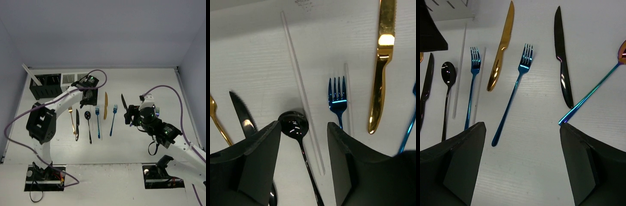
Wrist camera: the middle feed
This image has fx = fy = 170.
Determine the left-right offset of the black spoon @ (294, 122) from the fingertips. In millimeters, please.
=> The horizontal offset in the image from the tool tip to the black spoon @ (294, 122) is 13 millimeters left.
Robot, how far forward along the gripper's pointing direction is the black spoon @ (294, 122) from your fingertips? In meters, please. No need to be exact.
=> In the gripper's forward direction, the gap from the tips to the black spoon @ (294, 122) measures 0.03 meters.
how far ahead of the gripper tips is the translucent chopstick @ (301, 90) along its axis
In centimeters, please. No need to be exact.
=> Counting only the direction the gripper points, the translucent chopstick @ (301, 90) is ahead of the jaw tips by 7 centimeters.
